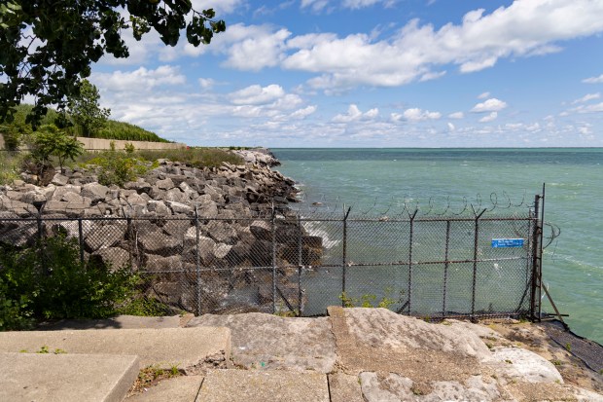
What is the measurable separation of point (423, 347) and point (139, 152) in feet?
117

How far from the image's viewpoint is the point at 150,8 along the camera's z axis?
6906 mm

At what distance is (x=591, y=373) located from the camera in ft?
26.2

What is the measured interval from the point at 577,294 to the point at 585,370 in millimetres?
8324

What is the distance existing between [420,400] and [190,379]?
2638mm

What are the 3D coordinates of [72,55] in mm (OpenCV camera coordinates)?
(-3549, -2245, 6965)

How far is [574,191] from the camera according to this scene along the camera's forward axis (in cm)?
4775

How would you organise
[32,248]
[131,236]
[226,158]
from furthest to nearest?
[226,158], [131,236], [32,248]

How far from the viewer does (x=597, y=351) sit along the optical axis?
30.1 ft

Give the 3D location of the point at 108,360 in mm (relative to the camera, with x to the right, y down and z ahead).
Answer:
(-2020, 1669, 4703)

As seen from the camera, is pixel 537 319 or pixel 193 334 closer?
pixel 193 334

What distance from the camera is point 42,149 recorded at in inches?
885

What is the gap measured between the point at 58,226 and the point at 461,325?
10.2 metres

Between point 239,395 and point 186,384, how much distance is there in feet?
1.99

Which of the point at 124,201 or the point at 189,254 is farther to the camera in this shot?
the point at 124,201

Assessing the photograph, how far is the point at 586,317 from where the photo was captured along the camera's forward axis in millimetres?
13469

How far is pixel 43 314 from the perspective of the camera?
26.0 ft

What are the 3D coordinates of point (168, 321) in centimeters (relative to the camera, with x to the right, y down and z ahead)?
(-232, 210, 784)

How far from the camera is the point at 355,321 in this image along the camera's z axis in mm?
7109

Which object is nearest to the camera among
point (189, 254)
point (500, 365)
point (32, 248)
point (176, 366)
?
point (176, 366)

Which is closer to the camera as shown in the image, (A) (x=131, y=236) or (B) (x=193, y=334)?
(B) (x=193, y=334)

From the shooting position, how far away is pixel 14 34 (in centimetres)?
541

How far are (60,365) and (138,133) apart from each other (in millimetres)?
50757
